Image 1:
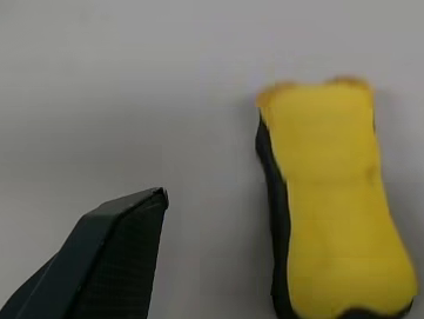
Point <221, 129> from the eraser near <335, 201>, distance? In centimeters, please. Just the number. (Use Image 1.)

5.4

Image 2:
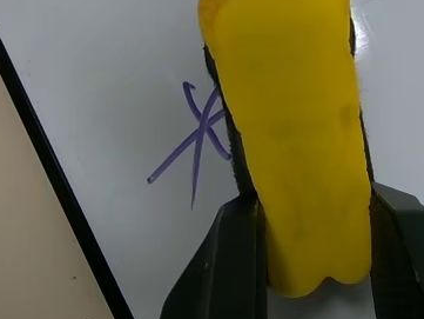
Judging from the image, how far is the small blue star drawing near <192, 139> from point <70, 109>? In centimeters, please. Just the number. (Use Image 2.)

3.8

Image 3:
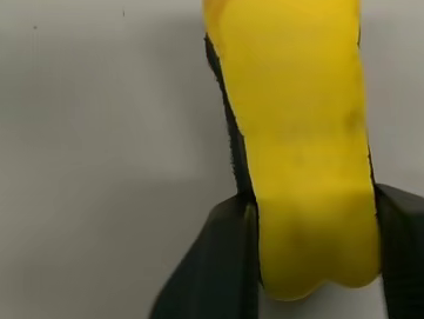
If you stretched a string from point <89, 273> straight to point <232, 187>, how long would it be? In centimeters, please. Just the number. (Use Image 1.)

9.2

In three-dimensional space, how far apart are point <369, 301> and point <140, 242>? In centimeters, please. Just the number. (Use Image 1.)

6.9

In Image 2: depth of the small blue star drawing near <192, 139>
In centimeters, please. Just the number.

13.0

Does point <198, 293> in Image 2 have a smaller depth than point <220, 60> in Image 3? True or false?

True

